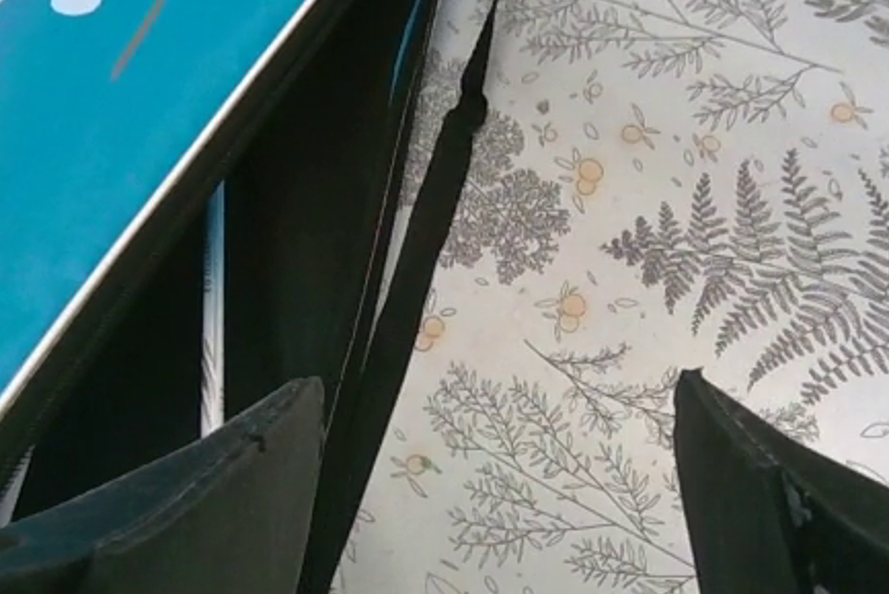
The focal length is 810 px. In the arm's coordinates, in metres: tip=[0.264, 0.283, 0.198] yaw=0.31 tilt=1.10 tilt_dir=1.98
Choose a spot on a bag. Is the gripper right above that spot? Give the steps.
Bag: pixel (142, 58)
Spot straight below the gripper: (588, 438)
Error right in the picture ≈ -0.132 m
Error up in the picture ≈ 0.117 m
Picture right, in the arm's axes = (cos(yaw), sin(yaw)) = (cos(0.31), sin(0.31)) = (0.952, 0.305)
Picture up, in the arm's axes = (-sin(yaw), cos(yaw)) = (-0.305, 0.952)
Move = error right × picture right + error up × picture up = -0.132 × (0.952, 0.305) + 0.117 × (-0.305, 0.952) = (-0.161, 0.071) m
New position = tip + move = (0.264, 0.283) + (-0.161, 0.071) = (0.103, 0.354) m
Length of the move = √((-0.161)² + 0.071²) = 0.176 m
Lined up (within 0.02 m)? 0.176 ≥ 0.02, so no
